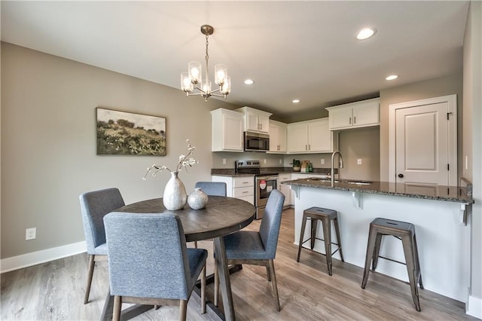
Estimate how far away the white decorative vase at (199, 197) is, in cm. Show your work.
Endpoints: (197, 187), (197, 210)
Physical span: about 18.5 cm
Span in pixels = 210 - 187 = 23 px
Focal length: about 200 px
Distance = focal length * physical span / span in pixels = 200 * 18.5 / 23 = 160.9 cm
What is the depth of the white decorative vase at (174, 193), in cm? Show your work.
Endpoints: (174, 171), (174, 210)
Physical span: about 31.2 cm
Span in pixels = 210 - 171 = 39 px
Distance = focal length * physical span / span in pixels = 200 * 31.2 / 39 = 160.0 cm
